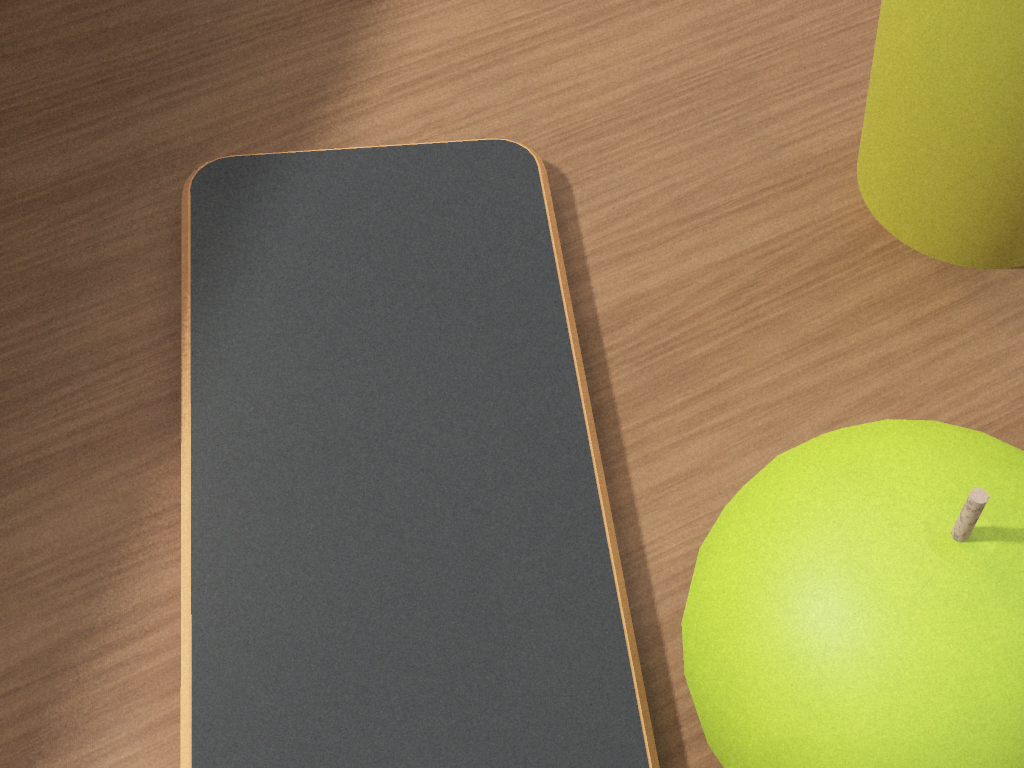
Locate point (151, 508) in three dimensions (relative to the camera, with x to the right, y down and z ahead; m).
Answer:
(-0.067, 0.023, 0.291)

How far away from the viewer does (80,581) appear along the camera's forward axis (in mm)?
281

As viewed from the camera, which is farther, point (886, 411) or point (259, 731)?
point (886, 411)

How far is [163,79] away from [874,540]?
0.214m

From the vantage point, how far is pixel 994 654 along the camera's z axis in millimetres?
210

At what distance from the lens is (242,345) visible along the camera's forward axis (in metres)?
0.304

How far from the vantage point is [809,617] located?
21.7 cm

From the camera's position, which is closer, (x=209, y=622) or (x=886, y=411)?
(x=209, y=622)

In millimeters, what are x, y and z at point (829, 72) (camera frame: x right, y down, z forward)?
(75, -74, 368)

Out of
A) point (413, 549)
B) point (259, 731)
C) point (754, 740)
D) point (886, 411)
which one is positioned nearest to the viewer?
point (754, 740)

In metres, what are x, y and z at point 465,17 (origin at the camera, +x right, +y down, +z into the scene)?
(-0.011, -0.088, 0.376)

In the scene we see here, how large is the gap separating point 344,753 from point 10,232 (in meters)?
0.143

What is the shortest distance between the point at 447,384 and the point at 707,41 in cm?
12.5

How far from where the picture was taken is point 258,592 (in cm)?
27.2

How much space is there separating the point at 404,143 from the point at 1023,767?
0.198 metres

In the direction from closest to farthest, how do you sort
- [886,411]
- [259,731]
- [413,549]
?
[259,731] < [413,549] < [886,411]

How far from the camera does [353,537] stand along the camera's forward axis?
27.9 cm

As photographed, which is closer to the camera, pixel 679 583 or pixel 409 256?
pixel 679 583

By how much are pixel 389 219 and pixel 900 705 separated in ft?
0.521

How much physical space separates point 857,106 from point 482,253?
103 mm

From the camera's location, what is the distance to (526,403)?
29.8 centimetres

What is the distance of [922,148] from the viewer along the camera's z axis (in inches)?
12.31

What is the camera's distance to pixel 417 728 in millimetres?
258
